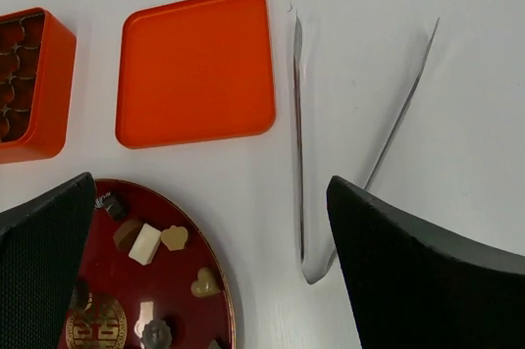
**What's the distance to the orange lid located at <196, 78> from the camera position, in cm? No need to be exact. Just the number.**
45

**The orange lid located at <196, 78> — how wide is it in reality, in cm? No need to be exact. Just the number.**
19

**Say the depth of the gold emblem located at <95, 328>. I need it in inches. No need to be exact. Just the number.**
15

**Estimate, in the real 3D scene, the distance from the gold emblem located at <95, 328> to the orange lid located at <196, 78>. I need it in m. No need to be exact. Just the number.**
0.29

